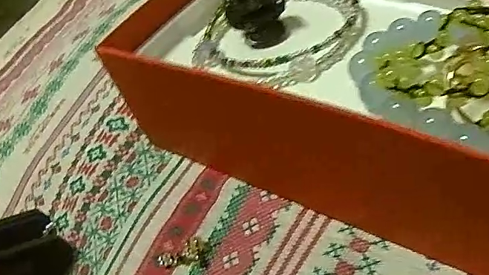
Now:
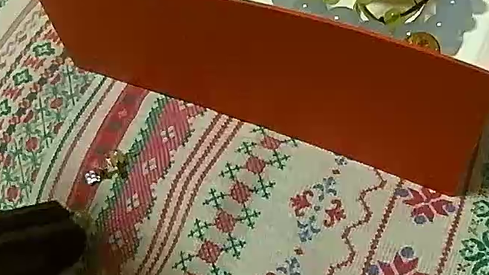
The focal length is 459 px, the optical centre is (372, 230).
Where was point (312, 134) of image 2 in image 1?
[402, 235]
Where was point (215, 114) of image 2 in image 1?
[300, 209]
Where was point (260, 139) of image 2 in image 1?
[349, 240]
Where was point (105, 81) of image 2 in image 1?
[183, 162]
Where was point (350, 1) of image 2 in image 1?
[443, 102]
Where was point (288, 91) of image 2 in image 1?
[379, 197]
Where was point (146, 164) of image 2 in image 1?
[228, 258]
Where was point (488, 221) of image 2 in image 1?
out of view
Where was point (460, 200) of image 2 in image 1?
out of view
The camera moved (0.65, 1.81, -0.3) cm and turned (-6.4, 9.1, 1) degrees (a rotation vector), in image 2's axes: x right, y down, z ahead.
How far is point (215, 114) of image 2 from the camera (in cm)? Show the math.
Match in image 1: (300, 209)
Lens distortion: too large to triangulate
Depth by eye ≈ 15.8 cm
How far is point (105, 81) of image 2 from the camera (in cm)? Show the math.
Match in image 1: (183, 162)
Lens distortion: too large to triangulate
Depth by eye ≈ 16.5 cm
